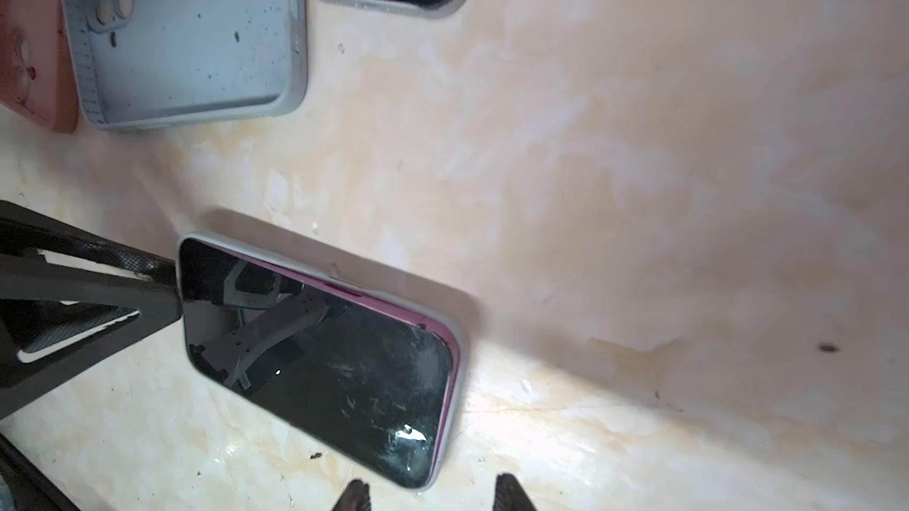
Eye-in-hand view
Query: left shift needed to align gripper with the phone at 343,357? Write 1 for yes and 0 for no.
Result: 1
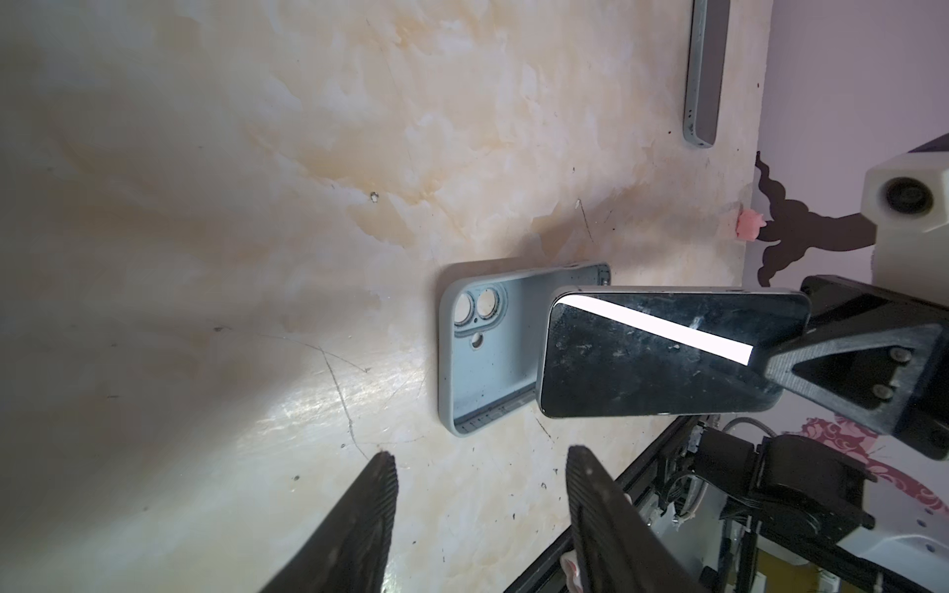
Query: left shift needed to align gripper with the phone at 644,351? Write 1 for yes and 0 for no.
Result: 0
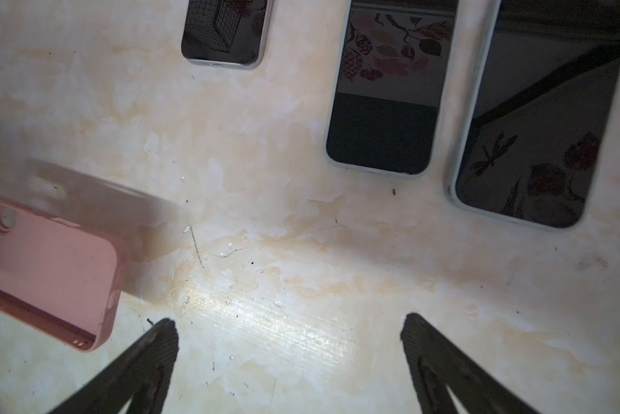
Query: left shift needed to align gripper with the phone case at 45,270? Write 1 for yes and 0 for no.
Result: 1
